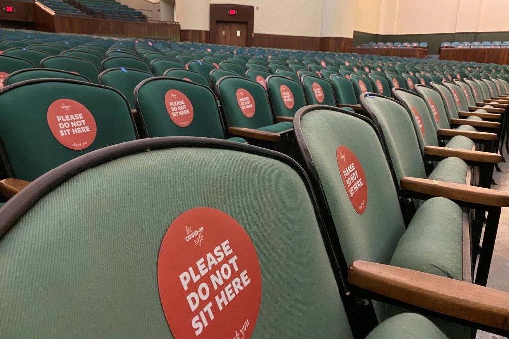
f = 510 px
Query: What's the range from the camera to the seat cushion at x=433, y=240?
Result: About 50.1 inches.
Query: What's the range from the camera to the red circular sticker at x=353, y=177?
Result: About 47.9 inches.
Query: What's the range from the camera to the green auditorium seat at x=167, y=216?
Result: About 28.9 inches.
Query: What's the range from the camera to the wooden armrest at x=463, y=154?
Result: About 81.2 inches.
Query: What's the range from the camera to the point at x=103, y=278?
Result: About 26.2 inches.
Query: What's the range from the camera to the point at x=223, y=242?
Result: About 30.7 inches.
